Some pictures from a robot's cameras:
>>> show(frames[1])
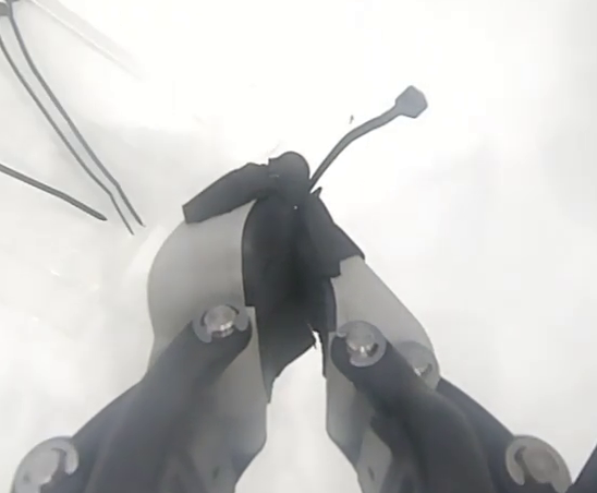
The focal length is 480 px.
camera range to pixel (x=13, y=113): 7.4 in.
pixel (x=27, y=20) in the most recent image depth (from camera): 7.1 in.
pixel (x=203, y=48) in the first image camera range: 7.8 in.
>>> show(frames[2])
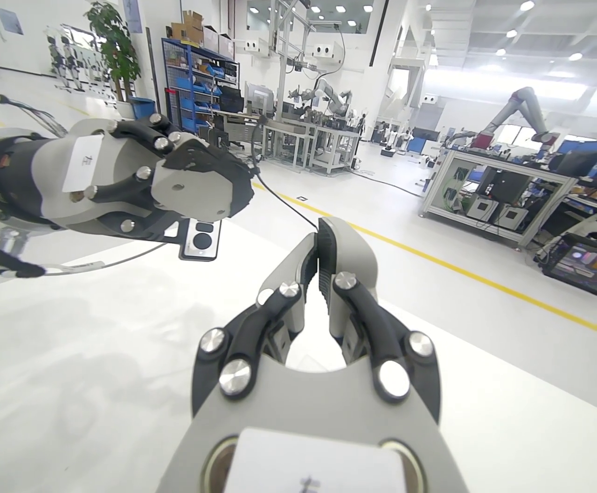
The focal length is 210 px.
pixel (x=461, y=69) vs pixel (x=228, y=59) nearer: Pixel (x=228, y=59).
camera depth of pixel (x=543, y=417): 11.9 in.
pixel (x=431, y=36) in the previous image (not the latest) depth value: 8.6 in.
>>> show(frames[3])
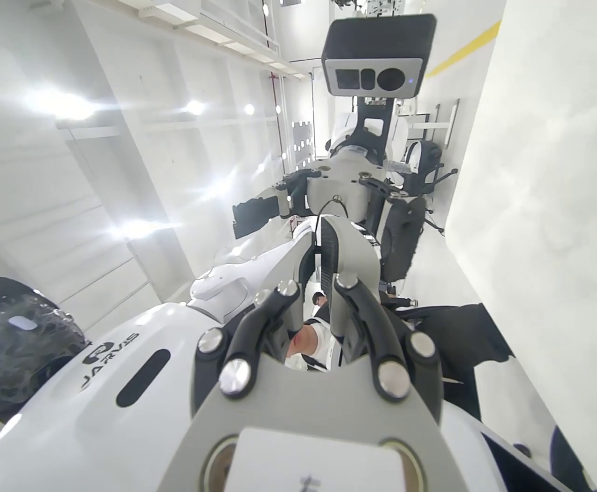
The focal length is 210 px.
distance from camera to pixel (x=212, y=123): 169.2 in.
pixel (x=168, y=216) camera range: 147.4 in.
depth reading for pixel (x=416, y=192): 99.6 in.
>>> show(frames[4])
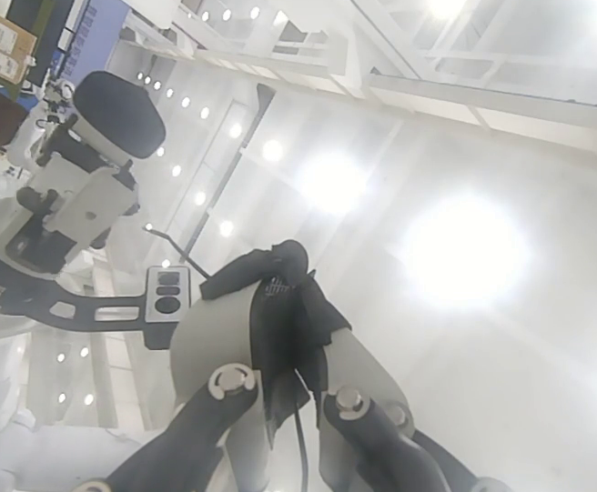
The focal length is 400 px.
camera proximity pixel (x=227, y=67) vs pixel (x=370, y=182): Pixel (x=370, y=182).
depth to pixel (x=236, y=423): 3.3 in.
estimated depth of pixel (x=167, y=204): 297.4 in.
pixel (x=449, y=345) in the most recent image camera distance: 155.8 in.
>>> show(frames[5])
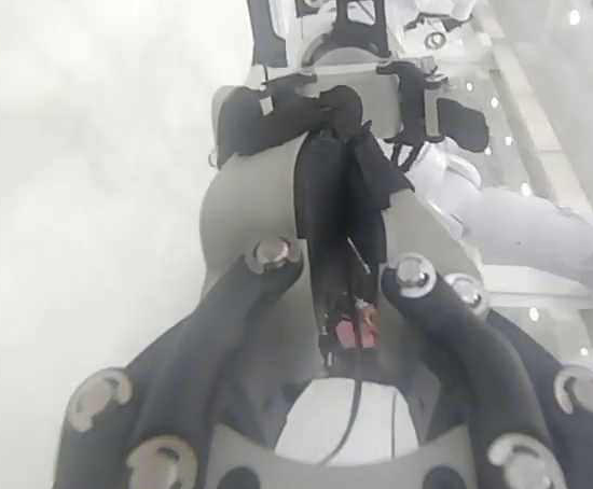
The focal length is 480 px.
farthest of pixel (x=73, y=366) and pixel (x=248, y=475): Pixel (x=73, y=366).
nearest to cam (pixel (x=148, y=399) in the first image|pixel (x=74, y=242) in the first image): Pixel (x=148, y=399) in the first image.
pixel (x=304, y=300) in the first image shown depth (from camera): 4.7 in.
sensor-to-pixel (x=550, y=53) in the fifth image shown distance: 221.8 in.
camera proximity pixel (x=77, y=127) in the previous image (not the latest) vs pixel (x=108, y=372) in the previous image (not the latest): Pixel (x=77, y=127) in the previous image (not the latest).
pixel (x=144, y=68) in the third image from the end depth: 132.8 in.
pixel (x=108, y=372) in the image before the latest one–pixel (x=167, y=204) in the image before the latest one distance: 123.2 in.
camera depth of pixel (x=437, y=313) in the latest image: 3.4 in.
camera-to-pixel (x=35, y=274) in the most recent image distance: 12.7 in.
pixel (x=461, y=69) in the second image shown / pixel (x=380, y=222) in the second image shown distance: 212.0 in.
